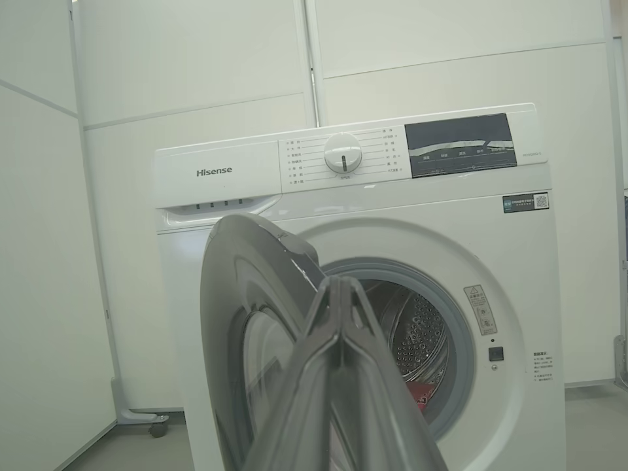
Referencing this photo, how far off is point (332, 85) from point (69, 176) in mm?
927

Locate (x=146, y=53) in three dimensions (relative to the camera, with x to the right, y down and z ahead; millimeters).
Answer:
(-594, -649, 1197)

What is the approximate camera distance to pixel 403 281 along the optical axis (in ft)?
1.501

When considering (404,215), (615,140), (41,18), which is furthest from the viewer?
(41,18)

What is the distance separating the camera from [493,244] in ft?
1.419

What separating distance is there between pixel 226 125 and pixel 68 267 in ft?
2.283

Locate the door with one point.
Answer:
(236,308)

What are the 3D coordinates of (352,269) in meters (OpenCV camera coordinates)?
(0.059, 0.052, 0.478)

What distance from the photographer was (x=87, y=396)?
1.091m

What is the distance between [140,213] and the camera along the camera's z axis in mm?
1203

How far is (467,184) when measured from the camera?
1.448ft

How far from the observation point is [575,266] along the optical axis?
3.157 ft

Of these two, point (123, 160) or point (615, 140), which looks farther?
point (123, 160)

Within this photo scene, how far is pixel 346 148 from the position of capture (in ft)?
1.539

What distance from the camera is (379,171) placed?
0.462 meters

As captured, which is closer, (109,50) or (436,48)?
(436,48)

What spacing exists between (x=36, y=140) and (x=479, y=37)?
1394 millimetres

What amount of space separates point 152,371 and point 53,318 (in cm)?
37.8
